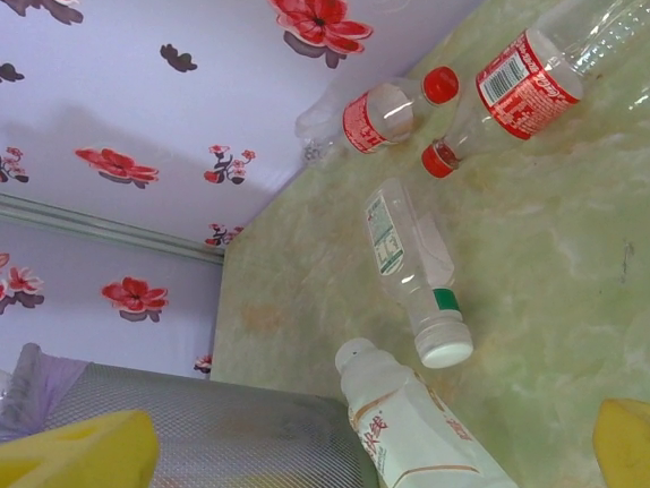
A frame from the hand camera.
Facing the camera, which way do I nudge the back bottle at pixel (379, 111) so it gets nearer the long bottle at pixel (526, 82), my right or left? left
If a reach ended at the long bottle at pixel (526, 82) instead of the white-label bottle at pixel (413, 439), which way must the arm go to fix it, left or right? left
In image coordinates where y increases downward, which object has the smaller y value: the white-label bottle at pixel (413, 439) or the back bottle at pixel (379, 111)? the back bottle
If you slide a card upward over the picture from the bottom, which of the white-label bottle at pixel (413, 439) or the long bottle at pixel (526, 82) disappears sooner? the white-label bottle
